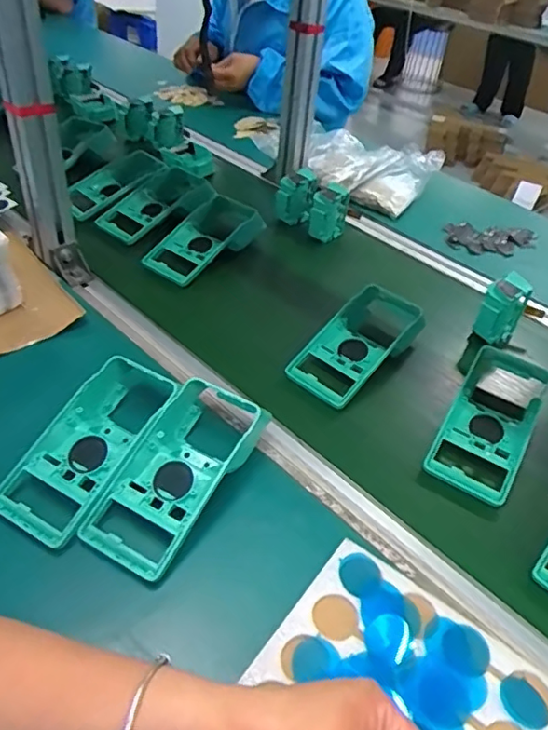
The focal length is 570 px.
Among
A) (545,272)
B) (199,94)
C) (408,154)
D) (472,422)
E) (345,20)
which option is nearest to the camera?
(472,422)

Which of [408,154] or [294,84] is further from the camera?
[408,154]

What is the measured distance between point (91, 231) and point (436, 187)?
0.626m

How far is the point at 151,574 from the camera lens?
450 mm

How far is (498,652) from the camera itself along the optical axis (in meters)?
0.428

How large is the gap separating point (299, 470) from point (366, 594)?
0.138 metres

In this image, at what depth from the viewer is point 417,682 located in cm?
40.4

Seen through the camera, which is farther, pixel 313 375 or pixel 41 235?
pixel 41 235

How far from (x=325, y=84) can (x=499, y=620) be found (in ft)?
3.860

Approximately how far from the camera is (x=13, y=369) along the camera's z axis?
0.634 metres

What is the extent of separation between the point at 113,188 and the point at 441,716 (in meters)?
0.851

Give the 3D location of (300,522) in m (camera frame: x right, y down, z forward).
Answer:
(0.023, 0.137, 0.500)

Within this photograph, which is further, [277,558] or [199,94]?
[199,94]

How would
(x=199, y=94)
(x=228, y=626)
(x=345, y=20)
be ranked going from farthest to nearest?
(x=199, y=94), (x=345, y=20), (x=228, y=626)

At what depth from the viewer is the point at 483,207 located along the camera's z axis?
3.353ft

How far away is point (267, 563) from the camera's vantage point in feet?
1.542

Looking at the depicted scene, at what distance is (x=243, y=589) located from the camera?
452mm

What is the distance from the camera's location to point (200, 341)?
905 millimetres

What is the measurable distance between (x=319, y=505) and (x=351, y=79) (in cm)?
112.5

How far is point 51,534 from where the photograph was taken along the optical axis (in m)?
0.474

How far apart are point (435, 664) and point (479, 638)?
0.045m

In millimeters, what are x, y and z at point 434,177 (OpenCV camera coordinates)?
(306, -358, 1061)

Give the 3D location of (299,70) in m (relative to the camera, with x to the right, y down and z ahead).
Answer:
(0.042, -0.487, 0.915)
